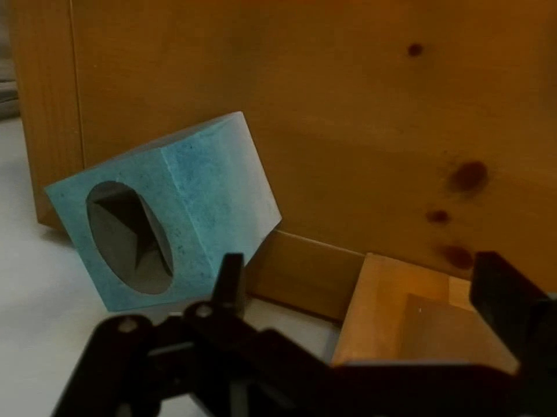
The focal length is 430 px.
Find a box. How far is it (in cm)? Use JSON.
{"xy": [182, 200], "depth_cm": 27.6}
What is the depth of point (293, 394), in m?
0.079
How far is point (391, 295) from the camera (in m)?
0.338
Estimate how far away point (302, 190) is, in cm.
38.8
